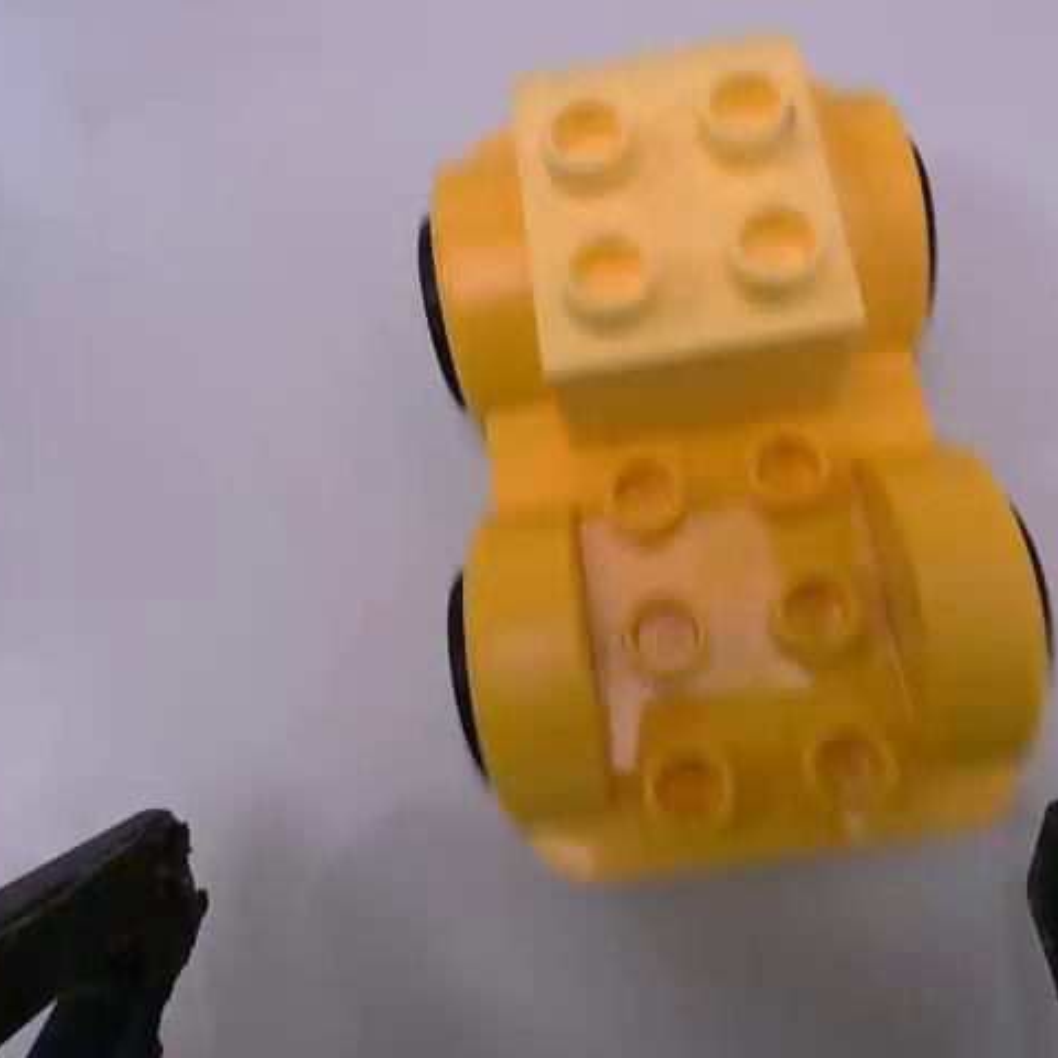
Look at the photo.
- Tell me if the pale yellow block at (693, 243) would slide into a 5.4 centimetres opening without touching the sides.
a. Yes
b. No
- a
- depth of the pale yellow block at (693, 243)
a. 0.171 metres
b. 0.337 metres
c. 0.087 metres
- c
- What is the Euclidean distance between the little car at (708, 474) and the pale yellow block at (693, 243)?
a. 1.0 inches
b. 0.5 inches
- a
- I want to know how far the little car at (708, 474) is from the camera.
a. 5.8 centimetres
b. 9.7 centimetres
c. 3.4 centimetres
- b
